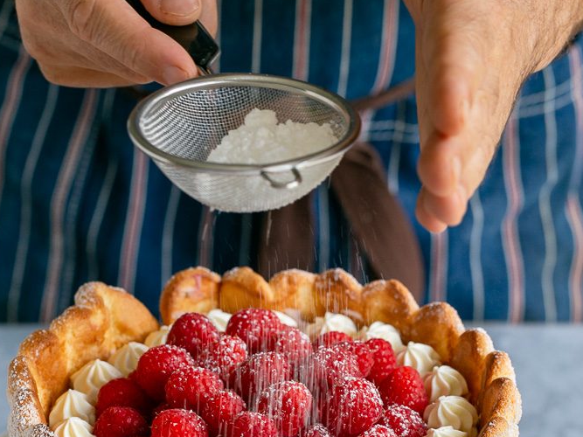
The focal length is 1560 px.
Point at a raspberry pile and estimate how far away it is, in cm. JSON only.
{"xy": [259, 413], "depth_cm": 61.1}
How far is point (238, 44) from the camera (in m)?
0.81
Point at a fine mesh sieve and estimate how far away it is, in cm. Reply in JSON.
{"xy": [225, 110], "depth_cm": 68.0}
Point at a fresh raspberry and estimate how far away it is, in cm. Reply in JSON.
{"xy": [178, 435], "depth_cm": 59.0}
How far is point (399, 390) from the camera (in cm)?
64.3
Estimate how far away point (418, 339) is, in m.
0.70
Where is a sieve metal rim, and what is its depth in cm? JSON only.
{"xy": [242, 80], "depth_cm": 67.4}
